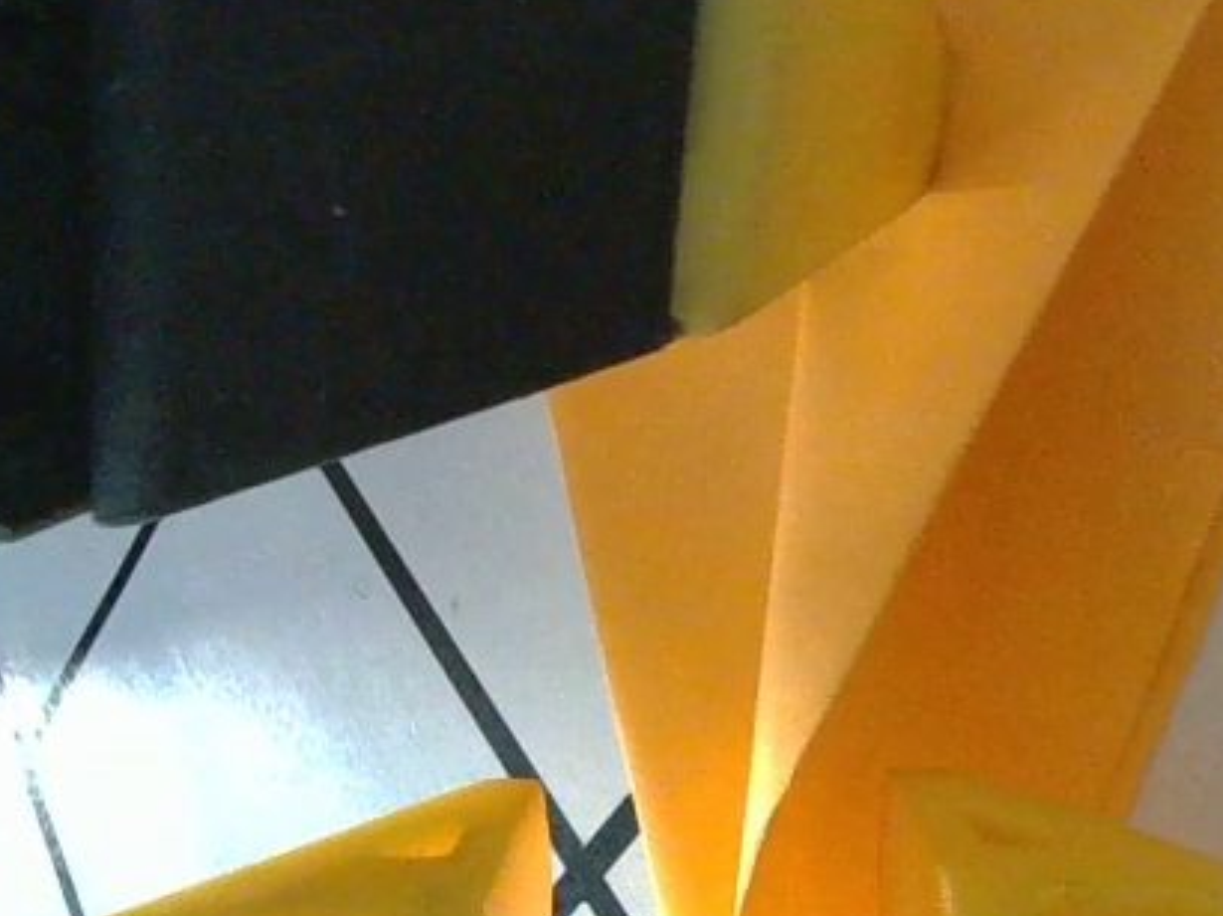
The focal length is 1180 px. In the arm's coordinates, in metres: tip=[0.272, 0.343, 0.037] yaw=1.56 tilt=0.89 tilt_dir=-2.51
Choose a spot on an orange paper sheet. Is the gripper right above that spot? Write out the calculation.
Orange paper sheet: at (911, 520)
Spot straight below the gripper: (848, 803)
Gap right in the picture ≈ 0.009 m
Gap up in the picture ≈ 0.025 m
Picture right, in the arm's axes = (cos(yaw), sin(yaw)) = (cos(1.56), sin(1.56)) = (0.011, 1.000)
Picture up, in the arm's axes = (-sin(yaw), cos(yaw)) = (-1.000, 0.011)
Move = gap right × picture right + gap up × picture up = 0.009 × (0.011, 1.000) + 0.025 × (-1.000, 0.011) = (-0.025, 0.009) m
New position = tip + move = (0.272, 0.343) + (-0.025, 0.009) = (0.247, 0.352) m
Distance to move = √((-0.025)² + 0.009²) = 0.027 m
Lined up (within 0.02 m)? 0.027 ≥ 0.02, so no
